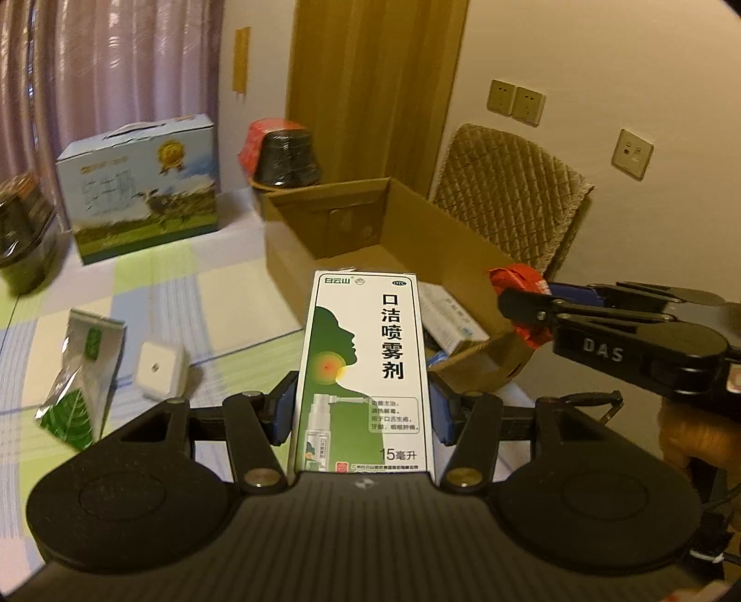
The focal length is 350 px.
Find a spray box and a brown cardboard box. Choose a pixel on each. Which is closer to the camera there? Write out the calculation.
Spray box: pixel (361, 417), depth: about 12.4 cm
Brown cardboard box: pixel (366, 224), depth: about 55.5 cm
Depths: 12.4 < 55.5
Answer: spray box
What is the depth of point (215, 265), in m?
0.51
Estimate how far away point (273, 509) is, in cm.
5.0
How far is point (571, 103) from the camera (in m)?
0.60
